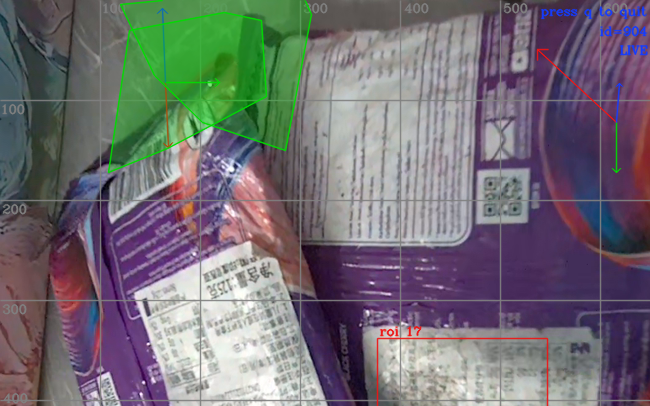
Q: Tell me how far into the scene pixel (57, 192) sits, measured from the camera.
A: Approximately 23cm
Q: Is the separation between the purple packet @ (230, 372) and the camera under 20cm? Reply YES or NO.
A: YES
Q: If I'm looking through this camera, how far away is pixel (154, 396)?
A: Approximately 16cm
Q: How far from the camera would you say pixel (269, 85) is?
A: Approximately 17cm
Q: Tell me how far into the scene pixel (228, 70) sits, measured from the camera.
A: Approximately 15cm
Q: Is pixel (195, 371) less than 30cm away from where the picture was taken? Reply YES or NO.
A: YES
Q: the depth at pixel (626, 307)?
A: Approximately 13cm
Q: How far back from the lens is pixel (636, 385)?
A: Approximately 13cm
